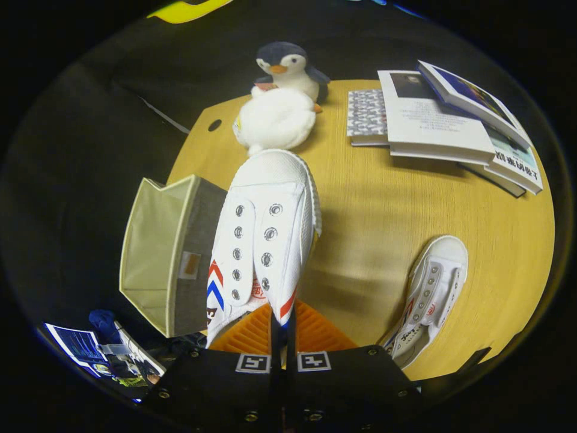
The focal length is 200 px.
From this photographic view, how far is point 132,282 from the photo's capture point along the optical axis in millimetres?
273

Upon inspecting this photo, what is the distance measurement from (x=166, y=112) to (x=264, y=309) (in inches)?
43.83

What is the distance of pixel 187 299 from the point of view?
0.216m

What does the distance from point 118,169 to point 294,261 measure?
101.0cm

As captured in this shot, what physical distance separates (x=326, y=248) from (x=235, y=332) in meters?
0.246

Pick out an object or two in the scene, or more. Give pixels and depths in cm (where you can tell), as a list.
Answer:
- fabric storage box [166, 252]: 35.6 cm
- round wooden table [374, 240]: 28.6 cm
- white plush [275, 120]: 30.9 cm
- white canvas shoe [262, 240]
- penguin toy [286, 67]

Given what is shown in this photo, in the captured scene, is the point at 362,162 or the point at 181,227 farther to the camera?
the point at 362,162

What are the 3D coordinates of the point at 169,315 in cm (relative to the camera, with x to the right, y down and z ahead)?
(-14.8, 14.0, 18.3)

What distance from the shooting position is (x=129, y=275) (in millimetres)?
269

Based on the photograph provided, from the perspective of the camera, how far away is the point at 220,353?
60 mm

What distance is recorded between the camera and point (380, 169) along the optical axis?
1.018 ft

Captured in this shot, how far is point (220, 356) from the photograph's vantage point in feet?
0.187

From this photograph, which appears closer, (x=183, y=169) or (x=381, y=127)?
(x=381, y=127)

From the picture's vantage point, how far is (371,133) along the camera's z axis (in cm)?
28.5

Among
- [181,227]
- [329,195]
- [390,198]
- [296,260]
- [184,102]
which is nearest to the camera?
[296,260]

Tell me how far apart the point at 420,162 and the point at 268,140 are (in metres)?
0.279

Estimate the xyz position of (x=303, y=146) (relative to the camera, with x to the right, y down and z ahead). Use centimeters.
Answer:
(3.3, -16.8, 38.8)

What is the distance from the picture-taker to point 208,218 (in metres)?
0.249
